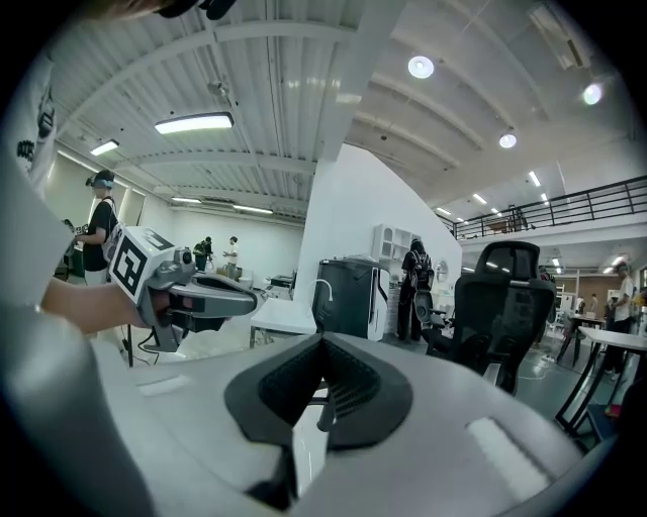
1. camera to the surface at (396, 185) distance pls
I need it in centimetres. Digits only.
287.9
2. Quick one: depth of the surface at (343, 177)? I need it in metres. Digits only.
2.597
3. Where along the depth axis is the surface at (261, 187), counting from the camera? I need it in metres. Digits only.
3.278
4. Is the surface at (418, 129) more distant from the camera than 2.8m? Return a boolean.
True
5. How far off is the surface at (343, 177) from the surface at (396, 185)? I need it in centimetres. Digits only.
123.1
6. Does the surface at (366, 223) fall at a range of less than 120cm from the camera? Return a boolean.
False
